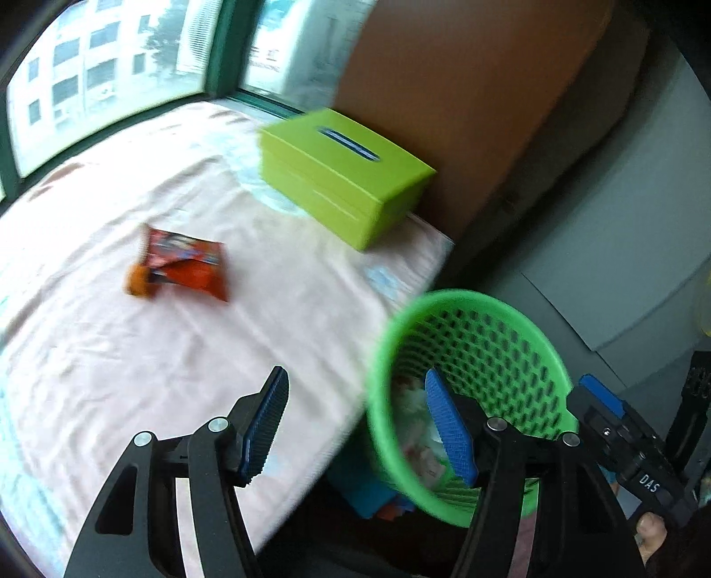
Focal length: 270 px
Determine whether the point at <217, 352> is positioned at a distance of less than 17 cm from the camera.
no
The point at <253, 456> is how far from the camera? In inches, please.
Roughly 2.7 in from the viewpoint.
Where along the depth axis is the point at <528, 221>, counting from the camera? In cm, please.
I'd estimate 63.5 cm.
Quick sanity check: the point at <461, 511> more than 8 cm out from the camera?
yes
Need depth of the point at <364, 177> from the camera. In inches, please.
Its depth is about 11.4 in.
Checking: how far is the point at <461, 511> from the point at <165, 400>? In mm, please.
Close to 266 mm.
